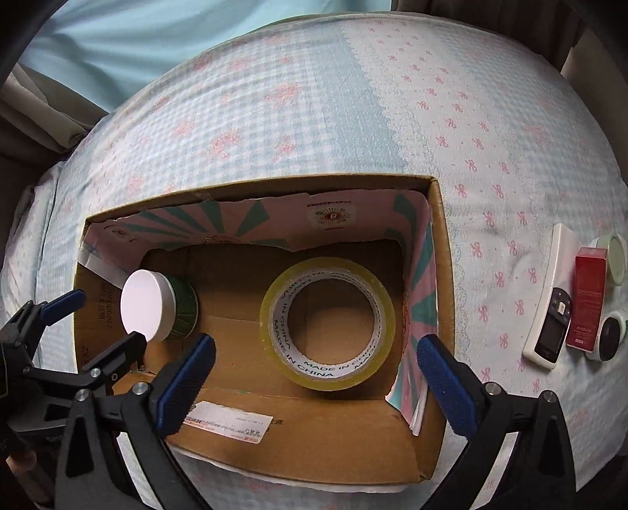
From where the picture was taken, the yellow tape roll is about 6 in away.
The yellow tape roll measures 4 in across.
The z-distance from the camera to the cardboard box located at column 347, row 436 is 5 in.
